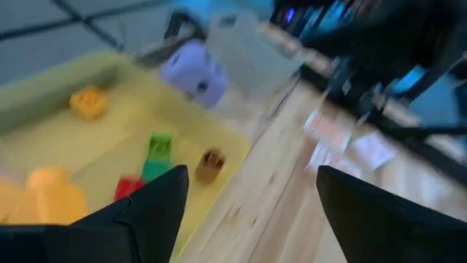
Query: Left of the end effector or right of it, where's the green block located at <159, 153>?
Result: My answer: left.
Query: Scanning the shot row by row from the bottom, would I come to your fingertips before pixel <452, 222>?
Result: No.
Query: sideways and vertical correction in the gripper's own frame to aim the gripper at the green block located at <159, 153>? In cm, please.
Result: To center the green block located at <159, 153> on the tool axis, the gripper moves 11.2 cm to the left and 7.7 cm down.
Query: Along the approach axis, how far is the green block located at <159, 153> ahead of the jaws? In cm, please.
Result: Approximately 19.0 cm.
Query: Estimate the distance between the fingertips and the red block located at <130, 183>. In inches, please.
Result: Estimated at 8.3 in.
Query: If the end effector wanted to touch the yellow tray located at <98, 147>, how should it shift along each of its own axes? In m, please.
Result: Move 0.193 m to the left, 0.068 m down and 0.190 m forward.
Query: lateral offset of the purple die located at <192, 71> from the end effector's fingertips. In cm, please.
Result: I'd say 7.1 cm to the left.
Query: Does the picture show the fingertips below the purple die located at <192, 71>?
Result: Yes.
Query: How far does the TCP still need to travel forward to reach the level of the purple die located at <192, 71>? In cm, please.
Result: Close to 24.5 cm.
